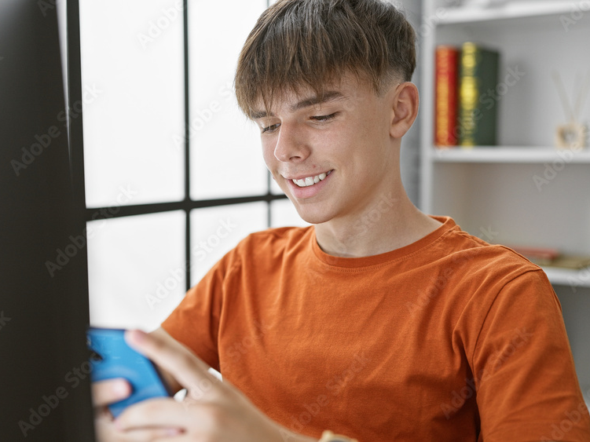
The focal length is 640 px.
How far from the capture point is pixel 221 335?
109 cm

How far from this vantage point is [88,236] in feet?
4.11

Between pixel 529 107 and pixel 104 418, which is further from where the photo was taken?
pixel 529 107

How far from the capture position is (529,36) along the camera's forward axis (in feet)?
7.24

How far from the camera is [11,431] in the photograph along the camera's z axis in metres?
0.43

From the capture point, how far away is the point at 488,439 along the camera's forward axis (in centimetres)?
80

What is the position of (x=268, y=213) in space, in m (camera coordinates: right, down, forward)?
(-0.08, -0.02, 1.93)

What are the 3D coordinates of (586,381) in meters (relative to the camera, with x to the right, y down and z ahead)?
(0.99, 0.55, 2.24)

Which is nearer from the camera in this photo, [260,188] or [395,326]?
[395,326]

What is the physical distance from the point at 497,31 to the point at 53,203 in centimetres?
215

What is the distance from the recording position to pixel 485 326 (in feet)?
2.82

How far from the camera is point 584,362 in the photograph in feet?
7.38

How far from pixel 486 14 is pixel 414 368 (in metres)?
1.52

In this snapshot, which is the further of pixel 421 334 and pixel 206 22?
pixel 206 22

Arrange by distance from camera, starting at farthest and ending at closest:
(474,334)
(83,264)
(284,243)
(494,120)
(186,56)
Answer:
(494,120) > (186,56) > (284,243) > (474,334) > (83,264)

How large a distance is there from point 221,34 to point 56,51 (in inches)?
52.8

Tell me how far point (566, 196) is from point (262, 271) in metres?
1.45

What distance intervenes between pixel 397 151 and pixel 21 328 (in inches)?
30.0

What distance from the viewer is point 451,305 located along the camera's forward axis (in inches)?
35.9

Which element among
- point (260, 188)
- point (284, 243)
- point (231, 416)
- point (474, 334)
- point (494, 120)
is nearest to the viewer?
point (231, 416)

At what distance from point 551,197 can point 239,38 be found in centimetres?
121

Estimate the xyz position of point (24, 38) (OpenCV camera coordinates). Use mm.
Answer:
(-162, -110, 378)

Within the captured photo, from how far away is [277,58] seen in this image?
0.94m
